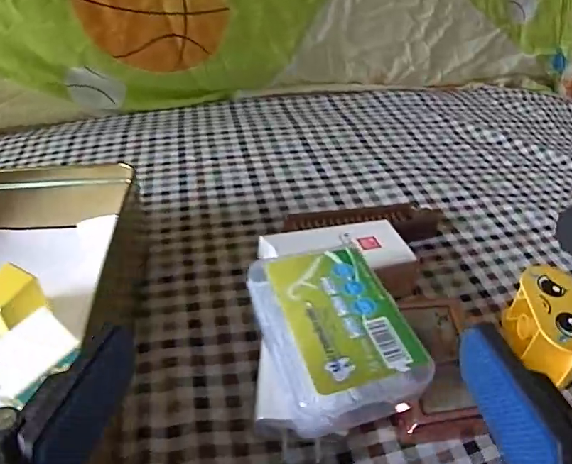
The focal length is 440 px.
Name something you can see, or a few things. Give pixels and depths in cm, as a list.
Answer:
- white block (25, 355): 14.7 cm
- yellow cube (11, 299): 17.5 cm
- green label (344, 341): 15.2 cm
- checked tabletop (309, 178): 34.0 cm
- gold tin tray (124, 221): 21.1 cm

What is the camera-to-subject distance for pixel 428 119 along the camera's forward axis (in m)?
0.442

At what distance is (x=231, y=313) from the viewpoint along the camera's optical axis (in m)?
0.222

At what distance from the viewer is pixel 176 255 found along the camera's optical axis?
26.1 centimetres

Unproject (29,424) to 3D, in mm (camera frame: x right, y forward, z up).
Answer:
(-50, 69, -39)

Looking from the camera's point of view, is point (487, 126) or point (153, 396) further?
point (487, 126)

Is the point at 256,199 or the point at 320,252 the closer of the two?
the point at 320,252

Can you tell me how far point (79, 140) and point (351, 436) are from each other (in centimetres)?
36.4

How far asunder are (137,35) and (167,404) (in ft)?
1.121

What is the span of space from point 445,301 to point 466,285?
44mm

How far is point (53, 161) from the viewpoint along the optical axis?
359 mm

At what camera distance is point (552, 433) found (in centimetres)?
6.5

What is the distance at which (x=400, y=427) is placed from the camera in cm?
16.4

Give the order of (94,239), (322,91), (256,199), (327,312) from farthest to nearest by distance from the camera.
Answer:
(322,91)
(256,199)
(94,239)
(327,312)

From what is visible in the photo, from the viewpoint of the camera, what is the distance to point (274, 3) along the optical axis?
1.302 ft

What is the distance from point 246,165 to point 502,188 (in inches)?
8.57

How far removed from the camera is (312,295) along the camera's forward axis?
0.170 metres

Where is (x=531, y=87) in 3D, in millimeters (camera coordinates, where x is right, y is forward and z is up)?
(365, 547, 211)
